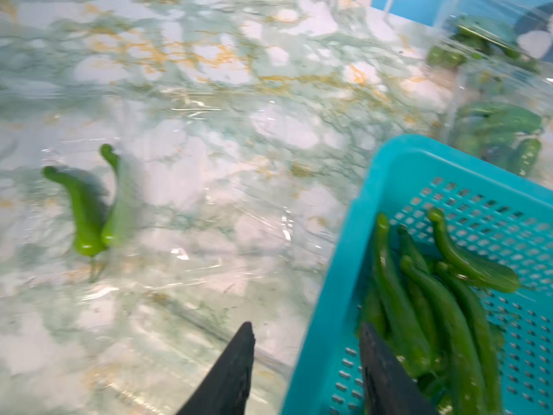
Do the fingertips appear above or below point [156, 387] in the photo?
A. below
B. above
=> B. above
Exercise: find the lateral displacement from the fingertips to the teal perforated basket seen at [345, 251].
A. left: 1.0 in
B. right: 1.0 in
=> B. right: 1.0 in
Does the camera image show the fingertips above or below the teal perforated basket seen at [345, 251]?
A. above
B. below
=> B. below
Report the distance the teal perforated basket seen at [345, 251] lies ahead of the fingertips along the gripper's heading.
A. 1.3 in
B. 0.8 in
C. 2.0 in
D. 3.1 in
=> C. 2.0 in
